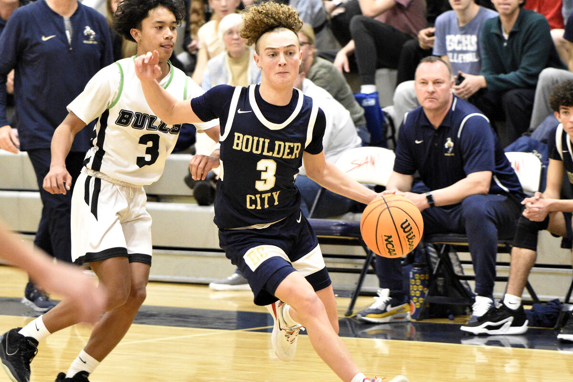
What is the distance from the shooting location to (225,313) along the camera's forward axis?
11.1 meters

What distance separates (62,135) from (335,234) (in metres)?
4.10

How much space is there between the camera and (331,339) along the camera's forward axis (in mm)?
6070

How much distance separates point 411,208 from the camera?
785cm

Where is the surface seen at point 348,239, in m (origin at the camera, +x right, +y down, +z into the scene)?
(0.49, 0.39, 11.92)

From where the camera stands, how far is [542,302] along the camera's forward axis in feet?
38.7

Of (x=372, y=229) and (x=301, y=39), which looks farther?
(x=301, y=39)

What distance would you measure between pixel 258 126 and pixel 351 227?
171 inches

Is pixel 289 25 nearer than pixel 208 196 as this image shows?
Yes

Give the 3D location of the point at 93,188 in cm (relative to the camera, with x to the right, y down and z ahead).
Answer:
(-93, -1, 731)

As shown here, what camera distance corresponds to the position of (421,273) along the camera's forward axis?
35.3ft

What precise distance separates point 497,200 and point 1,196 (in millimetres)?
6354

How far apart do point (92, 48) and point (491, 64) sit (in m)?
4.03

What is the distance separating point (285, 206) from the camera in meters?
7.00

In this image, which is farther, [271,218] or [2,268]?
[2,268]

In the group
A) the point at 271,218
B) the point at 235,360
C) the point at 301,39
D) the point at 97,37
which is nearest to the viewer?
the point at 271,218

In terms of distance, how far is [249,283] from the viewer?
666 centimetres

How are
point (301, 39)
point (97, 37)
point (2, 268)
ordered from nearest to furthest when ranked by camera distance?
point (97, 37) → point (301, 39) → point (2, 268)

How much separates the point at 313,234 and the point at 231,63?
21.6ft

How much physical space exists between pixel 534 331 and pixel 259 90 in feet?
12.6

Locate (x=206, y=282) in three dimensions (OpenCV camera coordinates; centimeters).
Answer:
(-74, 85, 1388)

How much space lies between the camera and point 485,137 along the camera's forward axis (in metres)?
10.5

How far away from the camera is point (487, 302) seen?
391 inches
